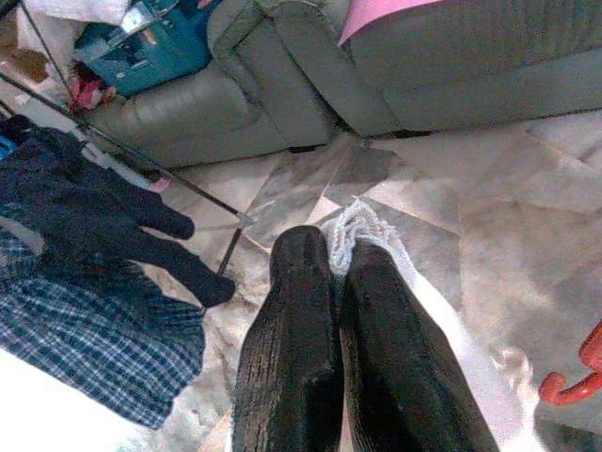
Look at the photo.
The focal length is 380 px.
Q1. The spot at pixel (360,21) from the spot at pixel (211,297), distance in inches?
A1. About 25.3in.

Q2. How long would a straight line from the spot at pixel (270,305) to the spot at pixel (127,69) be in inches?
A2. About 60.7in.

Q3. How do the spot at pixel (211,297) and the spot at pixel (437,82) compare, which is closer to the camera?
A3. The spot at pixel (211,297).

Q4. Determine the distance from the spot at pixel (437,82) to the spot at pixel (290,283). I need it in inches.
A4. About 37.3in.

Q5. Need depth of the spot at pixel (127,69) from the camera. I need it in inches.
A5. About 53.4in.

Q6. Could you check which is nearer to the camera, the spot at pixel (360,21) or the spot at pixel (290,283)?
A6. The spot at pixel (290,283).

